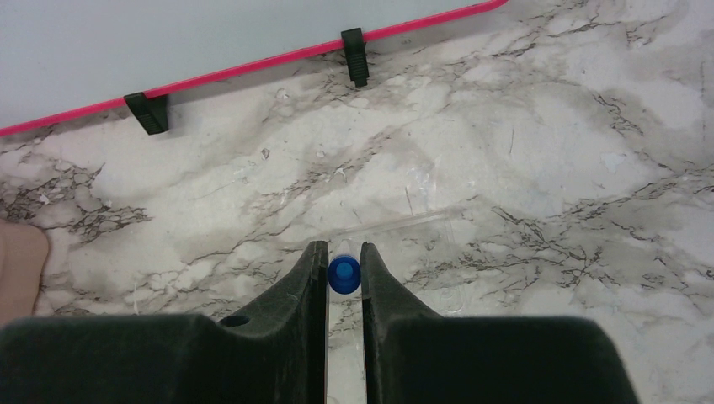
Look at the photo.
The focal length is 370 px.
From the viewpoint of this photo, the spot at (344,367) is 26cm away.
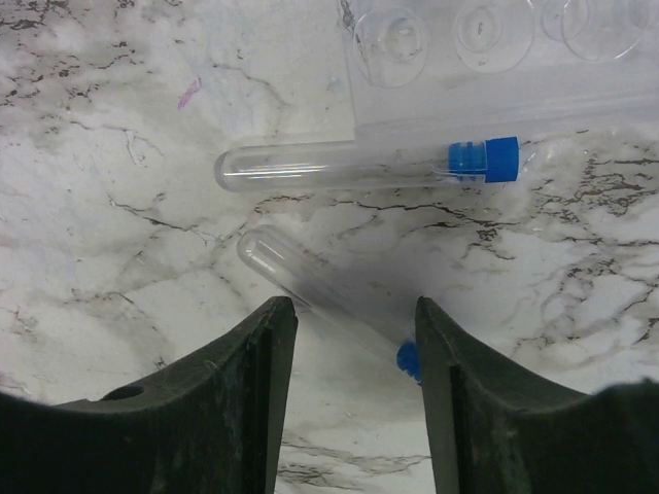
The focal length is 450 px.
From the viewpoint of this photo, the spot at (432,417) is 11cm away.
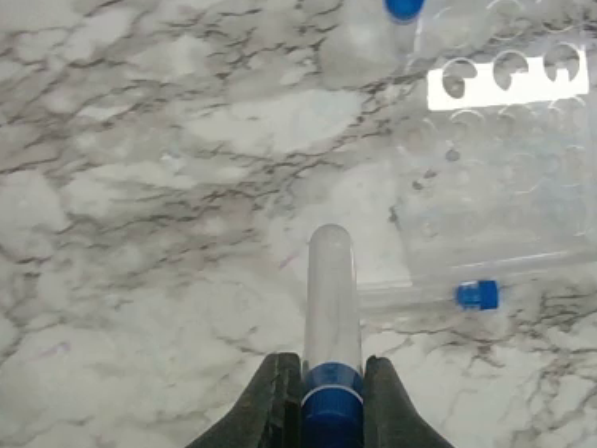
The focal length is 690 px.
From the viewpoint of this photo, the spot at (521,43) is 29cm away.
